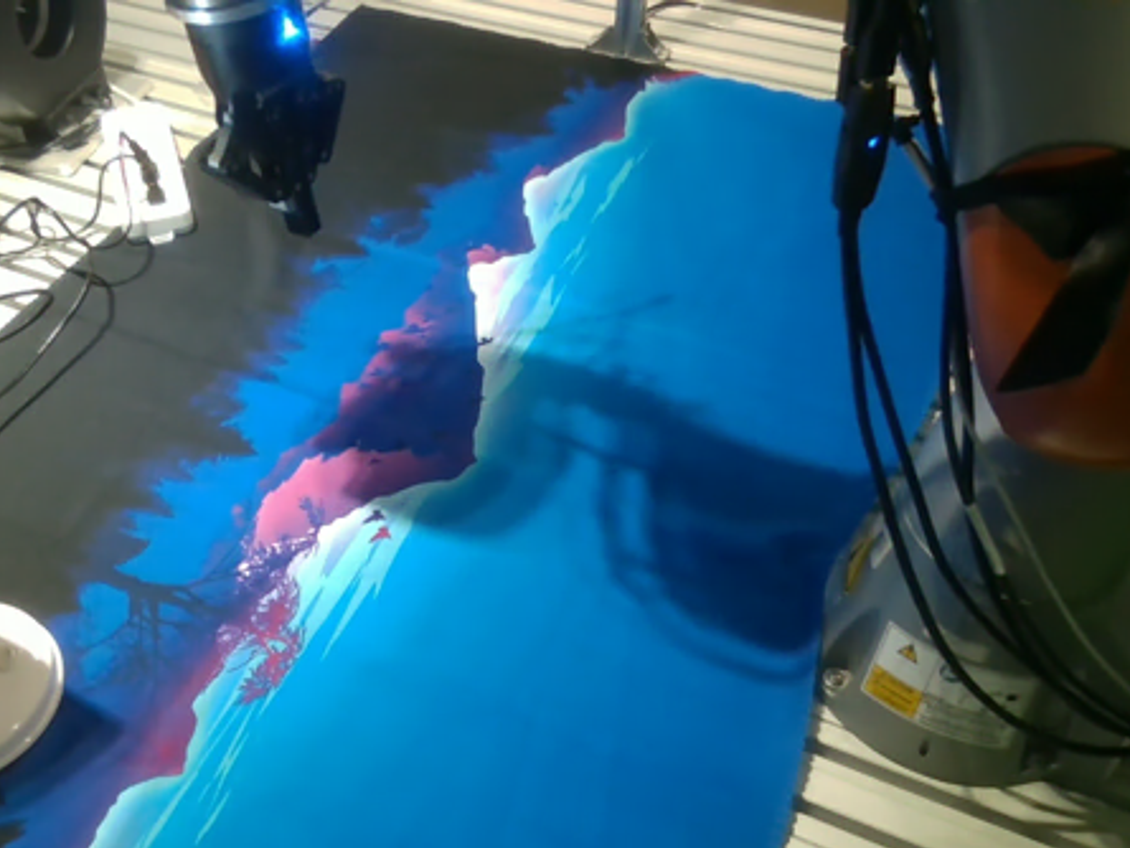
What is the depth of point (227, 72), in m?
0.720
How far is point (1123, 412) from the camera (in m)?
0.489
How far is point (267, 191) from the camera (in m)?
0.782
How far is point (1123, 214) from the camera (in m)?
0.464
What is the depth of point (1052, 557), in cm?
64.7
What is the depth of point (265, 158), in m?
0.787
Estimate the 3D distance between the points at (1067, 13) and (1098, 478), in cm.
19.6
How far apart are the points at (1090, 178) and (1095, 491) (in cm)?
14.0
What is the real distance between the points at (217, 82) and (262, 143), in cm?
5.1
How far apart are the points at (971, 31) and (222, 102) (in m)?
0.446
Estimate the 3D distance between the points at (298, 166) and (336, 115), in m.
0.044
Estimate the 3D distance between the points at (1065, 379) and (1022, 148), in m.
0.099
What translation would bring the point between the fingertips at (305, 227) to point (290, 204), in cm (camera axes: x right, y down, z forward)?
-0.7, -1.0, -3.1
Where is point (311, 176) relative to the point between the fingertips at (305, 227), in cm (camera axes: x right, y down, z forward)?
0.8, -2.9, -3.2
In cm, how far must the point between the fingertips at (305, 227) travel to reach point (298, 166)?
4.8
